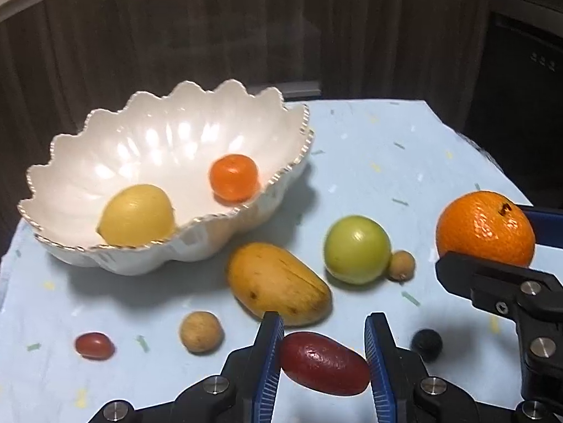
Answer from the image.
Query: If sunlight bounced off a mirror at the dark red oblong fruit seen at (325, 364) and landed on the small red fruit seen at (95, 345), which way in the frame would the reflected light travel, left or right?
Result: left
Query: If I exchange the positions of the lemon seen at (136, 215) and the small orange seen at (233, 177), which way does the lemon seen at (136, 215) travel in this photo, left or right?
Result: right
Query: With x increasing rightward, is the step dx from the image centre to the white scalloped bowl seen at (135, 137) positive?
Result: no
Query: Suppose the picture is reflected across a vertical line. Would the dark red oblong fruit seen at (325, 364) then sit to the right or left of the lemon seen at (136, 215)?
Result: left
Query: Which direction, right or left, would you tug the dark berry seen at (426, 344) to get it farther from the middle of the image?
Result: right
Query: Is the small red fruit seen at (95, 345) more or less of a hazard to an arm working on the left side of the view than to one on the right?
Result: more
